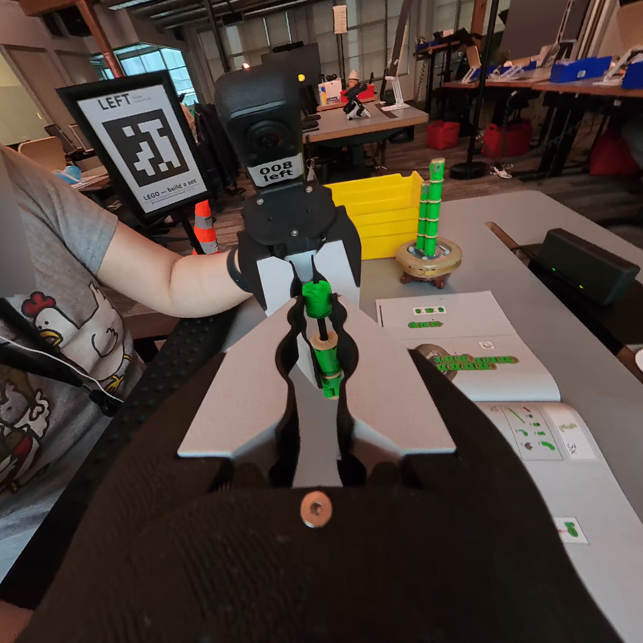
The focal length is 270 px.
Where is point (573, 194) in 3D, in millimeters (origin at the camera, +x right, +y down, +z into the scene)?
(2029, -1028, 2175)

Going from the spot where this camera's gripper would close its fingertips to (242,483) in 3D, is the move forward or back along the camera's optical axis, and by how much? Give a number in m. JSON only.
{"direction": "back", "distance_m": 0.096}

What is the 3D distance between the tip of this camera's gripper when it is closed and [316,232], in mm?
73

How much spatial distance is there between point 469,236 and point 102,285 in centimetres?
67.4

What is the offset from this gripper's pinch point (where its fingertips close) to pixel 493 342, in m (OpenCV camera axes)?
(0.222, 0.040, 0.193)

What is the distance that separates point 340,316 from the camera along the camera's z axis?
0.389 ft

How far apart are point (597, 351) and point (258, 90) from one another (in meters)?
0.426

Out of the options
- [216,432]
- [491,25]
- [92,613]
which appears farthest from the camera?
[491,25]

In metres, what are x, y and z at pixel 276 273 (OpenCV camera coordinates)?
(-0.033, -0.035, 0.196)

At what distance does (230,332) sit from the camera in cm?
44.6

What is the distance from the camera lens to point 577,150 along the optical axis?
2.812 metres

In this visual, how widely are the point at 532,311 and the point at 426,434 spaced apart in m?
0.414

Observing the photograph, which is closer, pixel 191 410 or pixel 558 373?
pixel 191 410

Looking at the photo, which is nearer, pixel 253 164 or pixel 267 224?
pixel 253 164

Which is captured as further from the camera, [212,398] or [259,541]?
[212,398]

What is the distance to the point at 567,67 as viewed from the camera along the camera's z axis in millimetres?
1923

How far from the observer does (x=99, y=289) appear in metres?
0.404

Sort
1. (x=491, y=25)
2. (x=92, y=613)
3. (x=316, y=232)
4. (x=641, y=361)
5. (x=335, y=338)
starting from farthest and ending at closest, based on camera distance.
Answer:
(x=491, y=25), (x=641, y=361), (x=316, y=232), (x=335, y=338), (x=92, y=613)

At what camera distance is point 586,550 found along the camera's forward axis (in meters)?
0.197

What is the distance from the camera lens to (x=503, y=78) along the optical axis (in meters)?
2.674

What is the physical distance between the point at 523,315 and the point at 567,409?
0.154 m

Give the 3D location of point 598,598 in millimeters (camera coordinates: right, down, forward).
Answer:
(184, 184, 179)

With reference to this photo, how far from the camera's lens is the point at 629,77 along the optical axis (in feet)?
4.668

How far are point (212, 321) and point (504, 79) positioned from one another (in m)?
3.822

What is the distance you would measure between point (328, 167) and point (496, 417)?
6.543 ft

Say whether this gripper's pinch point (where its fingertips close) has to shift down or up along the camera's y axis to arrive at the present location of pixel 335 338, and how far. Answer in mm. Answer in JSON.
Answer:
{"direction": "down", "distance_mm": 24}

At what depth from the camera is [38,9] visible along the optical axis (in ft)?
13.643
